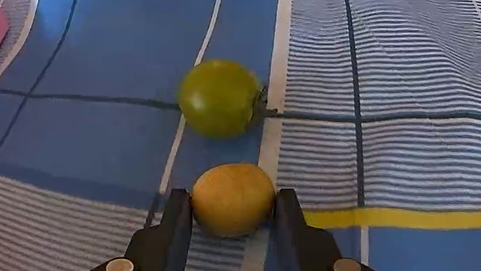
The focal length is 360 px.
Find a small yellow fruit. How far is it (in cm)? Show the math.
Pixel: (233, 205)
Endpoints: (192, 203), (275, 197)
Size in the image = √((275 − 192)² + (203 − 197)²) = 83 px
Physical size ≈ 2.8 cm
Distance = focal length × physical size / size in the image = 360 × 2.8 / 83 = 12.1 cm
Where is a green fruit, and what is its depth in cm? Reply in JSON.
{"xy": [219, 98], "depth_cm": 13.9}
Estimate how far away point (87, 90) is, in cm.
17.7
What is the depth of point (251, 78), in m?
0.142
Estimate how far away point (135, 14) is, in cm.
21.0
